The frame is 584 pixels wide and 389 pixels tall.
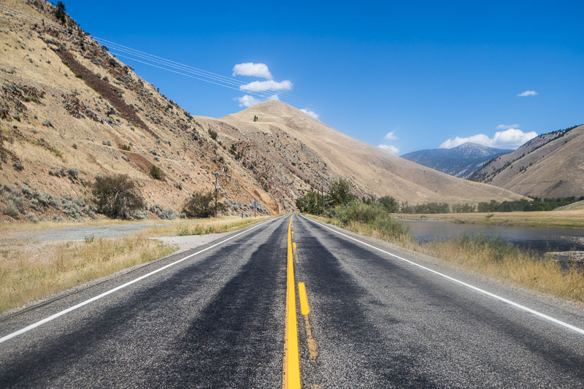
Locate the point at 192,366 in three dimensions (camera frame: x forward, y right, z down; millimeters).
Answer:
(3008, -1043, 1795)

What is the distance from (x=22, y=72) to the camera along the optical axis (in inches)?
1463

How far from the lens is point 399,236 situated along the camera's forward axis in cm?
1891

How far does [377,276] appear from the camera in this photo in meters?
7.43

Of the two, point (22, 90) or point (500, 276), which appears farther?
point (22, 90)

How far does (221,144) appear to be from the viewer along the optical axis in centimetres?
7956

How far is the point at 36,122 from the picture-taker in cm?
3147

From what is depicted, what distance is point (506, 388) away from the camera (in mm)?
2688

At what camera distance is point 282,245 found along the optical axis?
13.7 meters

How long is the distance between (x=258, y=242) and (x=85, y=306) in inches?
398

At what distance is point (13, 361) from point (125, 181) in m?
30.5

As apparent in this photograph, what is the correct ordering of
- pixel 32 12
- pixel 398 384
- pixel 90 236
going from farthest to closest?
pixel 32 12 → pixel 90 236 → pixel 398 384

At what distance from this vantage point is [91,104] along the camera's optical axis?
1702 inches

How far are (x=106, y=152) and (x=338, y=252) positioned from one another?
1406 inches

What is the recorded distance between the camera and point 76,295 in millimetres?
5742

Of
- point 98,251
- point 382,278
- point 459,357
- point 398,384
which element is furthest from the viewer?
point 98,251

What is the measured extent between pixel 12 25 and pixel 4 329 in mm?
65045

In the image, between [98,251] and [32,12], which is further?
[32,12]

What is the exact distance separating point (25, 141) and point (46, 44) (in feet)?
109

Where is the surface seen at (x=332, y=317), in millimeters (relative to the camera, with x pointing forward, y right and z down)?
(4434, 625, 1892)

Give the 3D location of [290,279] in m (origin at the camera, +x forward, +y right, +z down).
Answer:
(6.88, -0.04, 2.04)

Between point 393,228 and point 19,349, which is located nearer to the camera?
point 19,349

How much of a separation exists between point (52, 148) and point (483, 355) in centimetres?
3776
